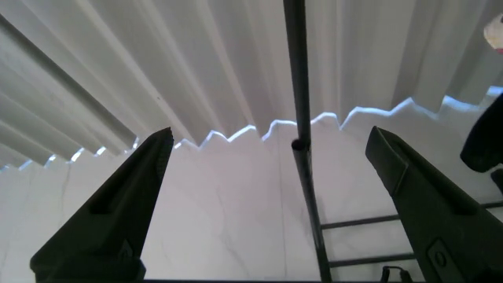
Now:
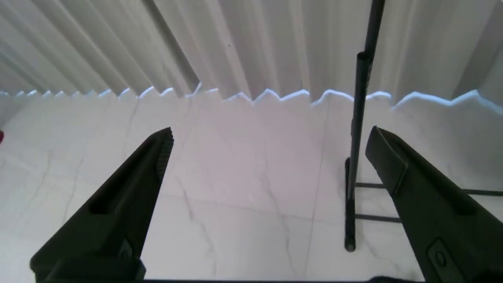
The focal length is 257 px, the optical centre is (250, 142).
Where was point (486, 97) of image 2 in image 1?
[420, 104]
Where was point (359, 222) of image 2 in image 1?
[334, 271]
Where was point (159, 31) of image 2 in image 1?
[72, 94]
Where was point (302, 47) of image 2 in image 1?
[236, 87]
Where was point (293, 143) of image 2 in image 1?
[249, 188]
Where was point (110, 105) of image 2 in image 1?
[36, 176]
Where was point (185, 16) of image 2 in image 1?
[97, 77]
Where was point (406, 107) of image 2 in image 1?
[352, 124]
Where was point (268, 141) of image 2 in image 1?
[222, 190]
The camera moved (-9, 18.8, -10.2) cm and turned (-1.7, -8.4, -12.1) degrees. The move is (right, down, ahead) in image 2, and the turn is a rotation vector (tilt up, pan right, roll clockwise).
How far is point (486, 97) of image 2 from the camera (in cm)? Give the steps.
Match in image 1: (420, 104)
Lens distortion: small
With the camera's turn undone = (420, 104) rotated by (1.7, 8.4, 12.1) degrees = (487, 137)
Shift in y = 137 − 97 = 40 px
Pixels from centre = 137 − 142 = -5 px
Depth = (focal length × move down − pixels from centre × move ahead) ÷ shift = (257 × 18.8 − (-5) × (-10.2)) ÷ 40 = (4831.6 − 51) ÷ 40 = 4780.6 ÷ 40 = 119.5 cm
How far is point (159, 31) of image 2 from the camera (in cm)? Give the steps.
Match in image 1: (72, 94)
Lens distortion: small
With the camera's turn undone = (72, 94) rotated by (1.7, 8.4, 12.1) degrees = (135, 60)
Shift in y = 60 − 31 = 29 px
Pixels from centre = 60 − 142 = -82 px
Depth = (focal length × move down − pixels from centre × move ahead) ÷ shift = (257 × 18.8 − (-82) × (-10.2)) ÷ 29 = (4831.6 − 836.4) ÷ 29 = 3995.2 ÷ 29 = 137.8 cm
